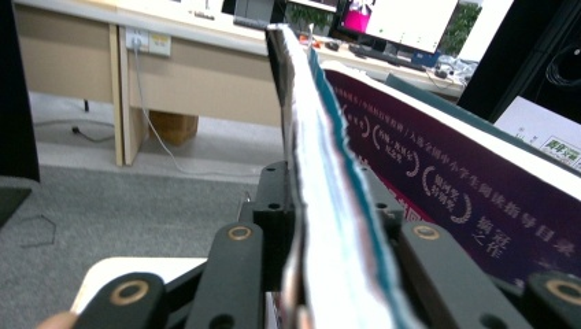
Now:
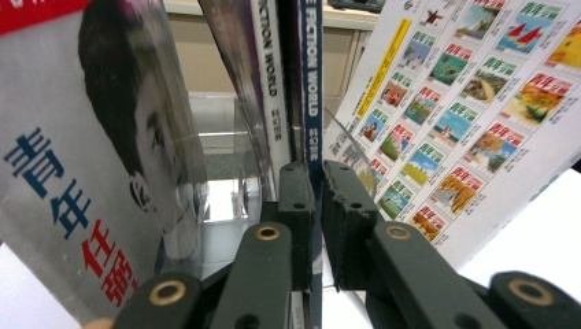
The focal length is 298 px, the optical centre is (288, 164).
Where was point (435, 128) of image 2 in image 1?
hidden
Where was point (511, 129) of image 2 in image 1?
out of view
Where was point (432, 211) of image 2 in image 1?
out of view
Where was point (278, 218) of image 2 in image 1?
on the gripper
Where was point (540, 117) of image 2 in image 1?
out of view
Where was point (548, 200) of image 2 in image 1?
out of view
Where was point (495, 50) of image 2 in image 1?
out of view
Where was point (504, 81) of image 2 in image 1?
out of view
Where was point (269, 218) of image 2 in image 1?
on the gripper
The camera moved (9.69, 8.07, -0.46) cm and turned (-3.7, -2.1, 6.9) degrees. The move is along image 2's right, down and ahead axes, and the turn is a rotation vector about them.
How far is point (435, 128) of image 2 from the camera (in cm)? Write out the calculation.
Match in image 1: hidden, so can't triangulate
Estimated depth ≈ 22.7 cm
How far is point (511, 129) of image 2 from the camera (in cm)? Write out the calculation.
Match in image 1: out of view, so can't triangulate
Estimated depth ≈ 18.5 cm
